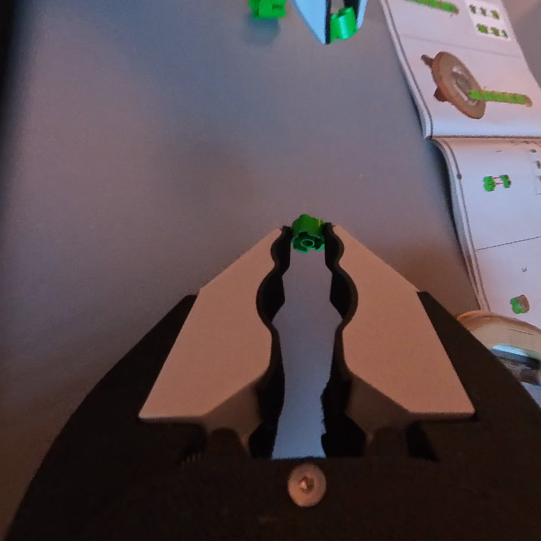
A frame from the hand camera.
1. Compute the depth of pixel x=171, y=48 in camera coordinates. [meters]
0.199 m.
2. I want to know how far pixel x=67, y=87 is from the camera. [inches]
7.0 in.
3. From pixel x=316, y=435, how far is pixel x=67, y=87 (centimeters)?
21.9 cm.
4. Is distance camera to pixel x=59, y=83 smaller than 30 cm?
Yes.
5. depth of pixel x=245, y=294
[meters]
0.098 m.
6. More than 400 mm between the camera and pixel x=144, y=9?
No.
